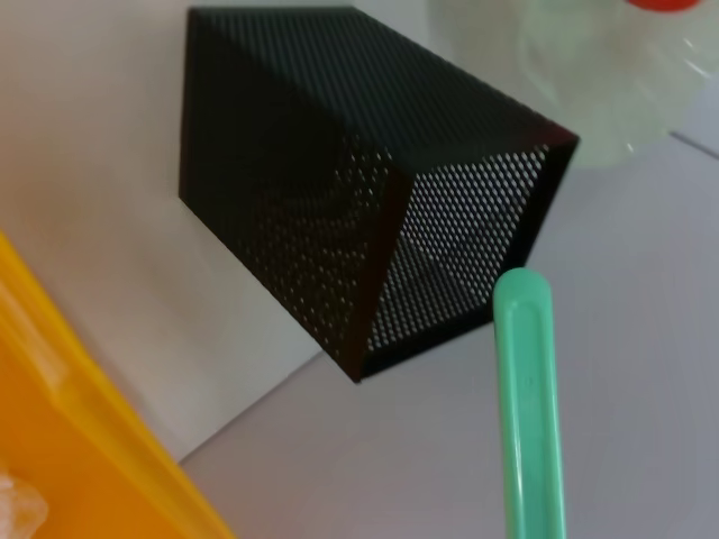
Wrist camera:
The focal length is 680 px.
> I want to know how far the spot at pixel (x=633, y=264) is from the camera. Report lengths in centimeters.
approx. 38.9 cm
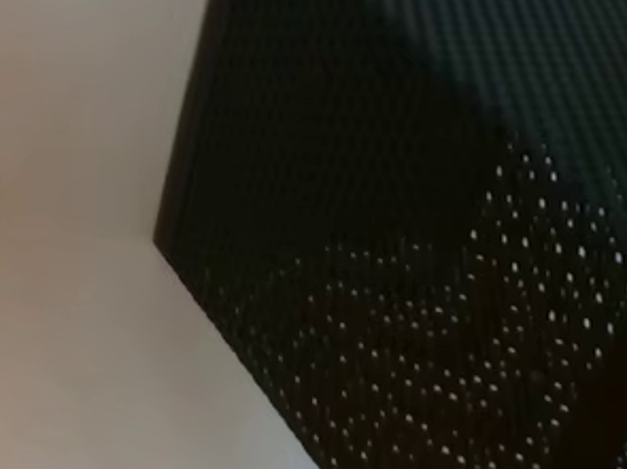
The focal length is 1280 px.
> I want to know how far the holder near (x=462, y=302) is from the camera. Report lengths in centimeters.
approx. 17.1 cm
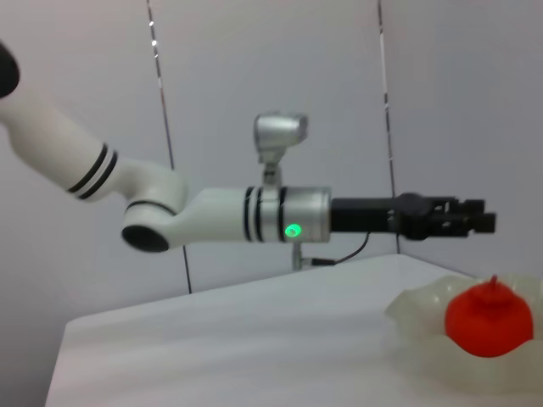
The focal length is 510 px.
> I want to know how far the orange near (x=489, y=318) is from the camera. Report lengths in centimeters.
approx. 50.9 cm
